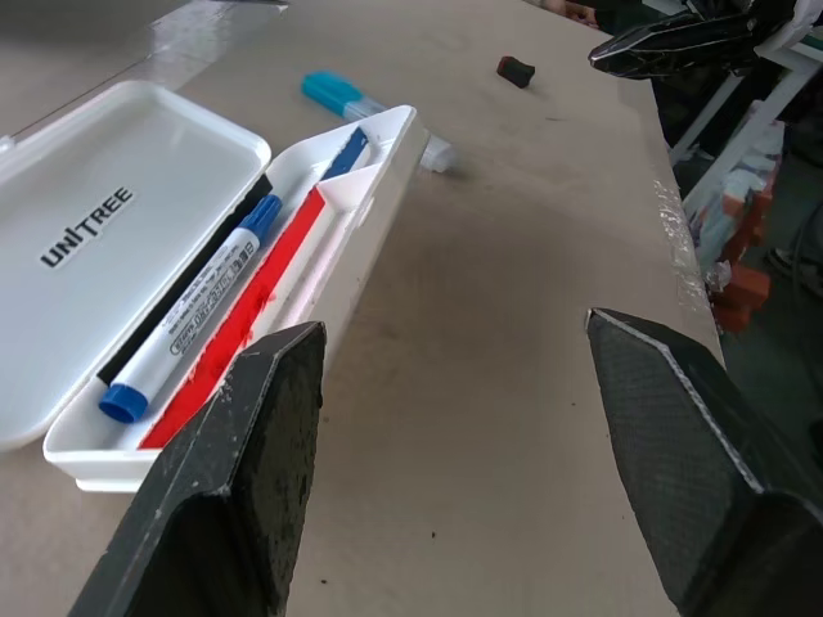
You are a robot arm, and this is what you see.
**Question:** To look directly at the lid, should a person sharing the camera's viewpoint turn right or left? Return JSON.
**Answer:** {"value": "left"}

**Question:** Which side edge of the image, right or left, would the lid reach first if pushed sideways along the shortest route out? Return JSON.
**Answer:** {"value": "left"}

